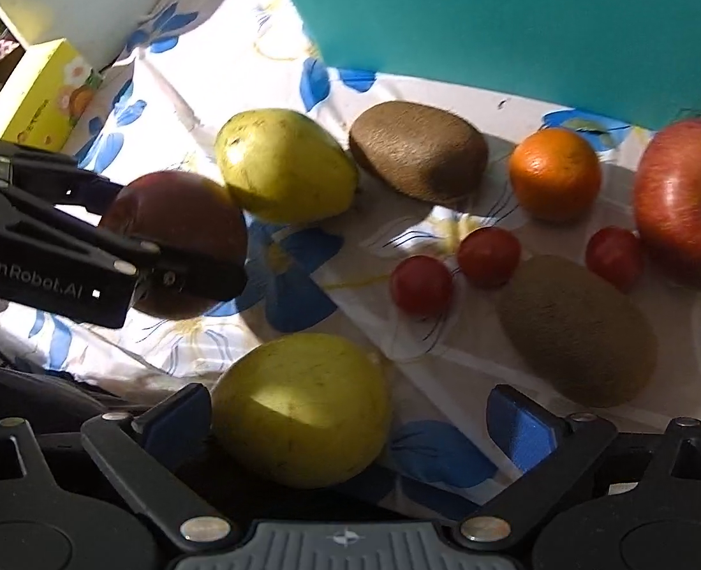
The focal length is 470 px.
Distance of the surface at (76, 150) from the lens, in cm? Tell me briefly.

The camera is separated from the surface at (76, 150) by 38.1 centimeters.

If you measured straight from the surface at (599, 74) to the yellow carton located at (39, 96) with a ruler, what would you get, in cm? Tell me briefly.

The distance from the surface at (599, 74) to the yellow carton located at (39, 96) is 45.0 centimeters.

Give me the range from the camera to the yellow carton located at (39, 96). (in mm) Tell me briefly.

In this image, the depth of the yellow carton located at (39, 96) is roughly 352 millimeters.

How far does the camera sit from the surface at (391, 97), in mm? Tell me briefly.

The distance between the lens and the surface at (391, 97) is 266 millimeters.

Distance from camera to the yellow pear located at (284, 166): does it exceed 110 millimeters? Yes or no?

yes

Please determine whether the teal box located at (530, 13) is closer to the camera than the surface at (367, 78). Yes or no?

yes

